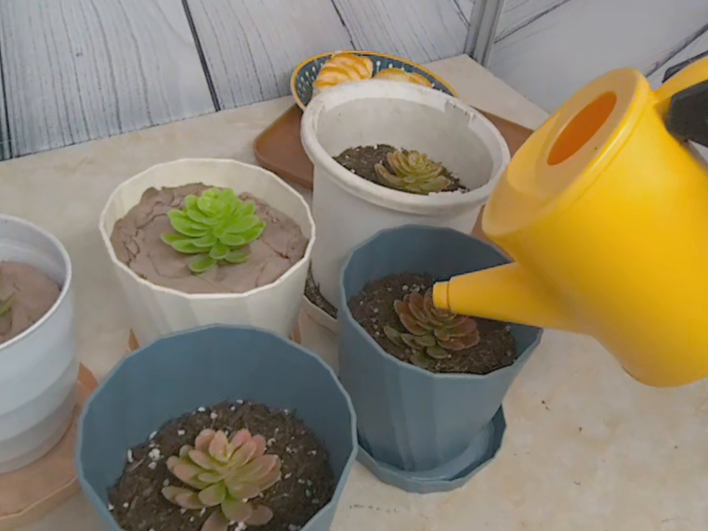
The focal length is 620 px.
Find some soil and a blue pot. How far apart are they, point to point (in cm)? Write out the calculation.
Soil: at (146, 513), depth ≈ 33.3 cm
Blue pot: at (202, 367), depth ≈ 36.4 cm
Offset in the image plane ≈ 7.5 cm
Depth offset = 36.4 - 33.3 = 3.1 cm
Straight-line distance = sqrt(offset in the image plane^2 + depth offset^2) = sqrt(7.5^2 + 3.1^2) = 8.1 cm
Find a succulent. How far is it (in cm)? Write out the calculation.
Location: (226, 467)
Edge pixels: (194, 443), (262, 523)
Span in the image = sqrt((262 - 194)^2 + (523 - 443)^2) = 105 px
True span ≈ 5.6 cm
Distance = focal length * true span / span in the image = 620 * 5.6 / 105 = 33.1 cm
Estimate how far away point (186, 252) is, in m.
0.400
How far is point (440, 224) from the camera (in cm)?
46.5
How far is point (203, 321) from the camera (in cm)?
38.6
